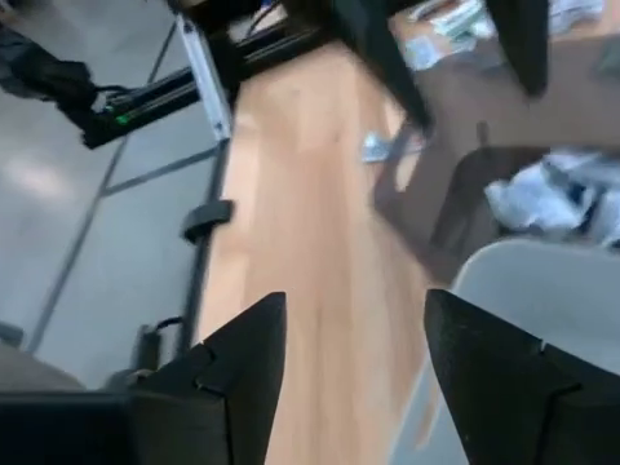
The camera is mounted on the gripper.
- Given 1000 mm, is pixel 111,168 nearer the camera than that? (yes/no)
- No.
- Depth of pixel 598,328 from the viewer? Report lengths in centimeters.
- 19.8 cm.
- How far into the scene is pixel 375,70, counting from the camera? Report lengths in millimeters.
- 143 mm.
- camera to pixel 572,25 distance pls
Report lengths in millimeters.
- 351 mm.
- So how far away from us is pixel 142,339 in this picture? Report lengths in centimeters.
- 32.3 cm.
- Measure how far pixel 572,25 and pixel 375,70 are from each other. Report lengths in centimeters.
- 31.3 cm.
